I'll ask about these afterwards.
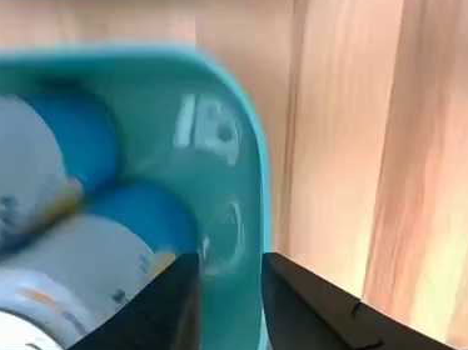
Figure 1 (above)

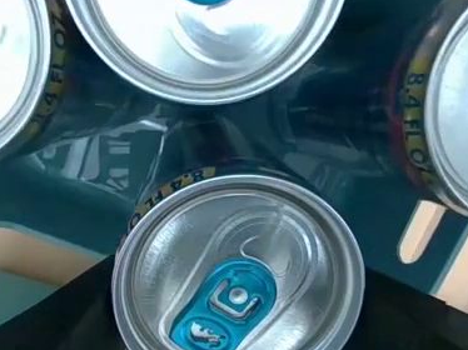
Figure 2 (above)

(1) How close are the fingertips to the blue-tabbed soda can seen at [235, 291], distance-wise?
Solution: About 0.028 meters.
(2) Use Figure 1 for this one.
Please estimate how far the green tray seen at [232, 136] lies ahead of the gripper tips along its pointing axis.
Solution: About 0.112 meters.
